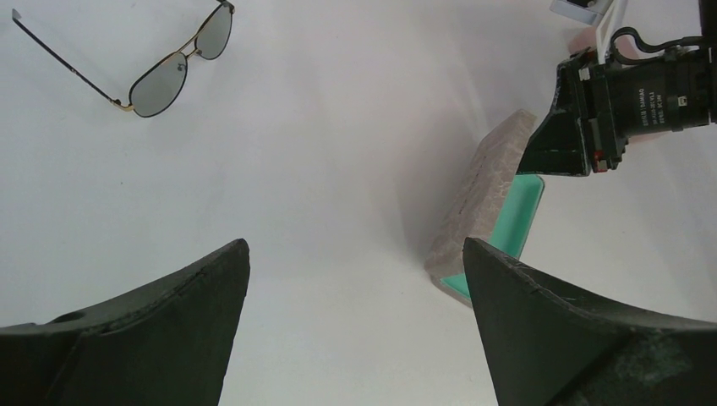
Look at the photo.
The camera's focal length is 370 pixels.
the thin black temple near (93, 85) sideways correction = left 23.5 cm
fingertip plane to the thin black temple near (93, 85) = 20.6 cm
